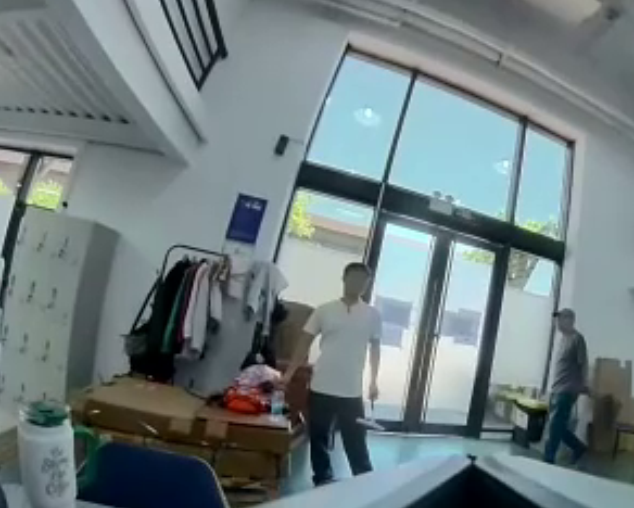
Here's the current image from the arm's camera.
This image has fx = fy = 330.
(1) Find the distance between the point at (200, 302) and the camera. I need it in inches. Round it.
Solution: 107 in
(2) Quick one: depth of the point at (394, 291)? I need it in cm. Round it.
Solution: 348 cm
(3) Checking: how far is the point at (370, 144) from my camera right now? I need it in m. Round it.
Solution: 3.73 m
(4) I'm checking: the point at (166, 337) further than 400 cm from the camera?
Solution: no
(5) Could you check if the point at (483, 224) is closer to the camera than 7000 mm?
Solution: yes
